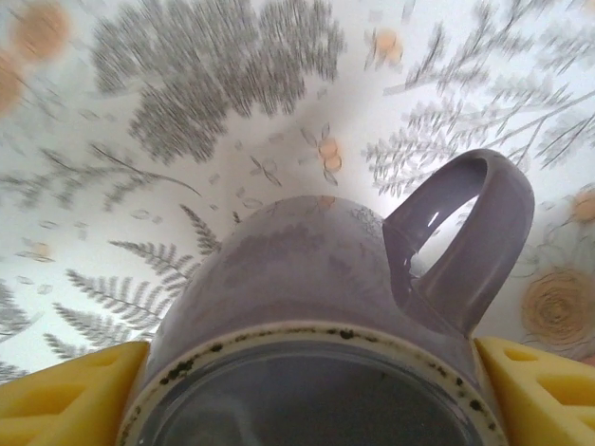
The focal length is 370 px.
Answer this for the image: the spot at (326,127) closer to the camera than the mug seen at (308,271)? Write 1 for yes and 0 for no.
0
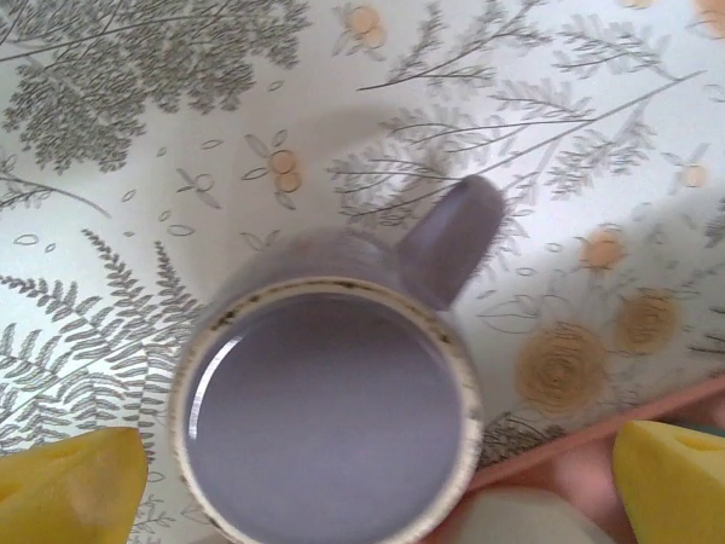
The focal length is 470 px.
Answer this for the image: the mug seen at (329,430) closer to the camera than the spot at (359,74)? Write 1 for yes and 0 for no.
1
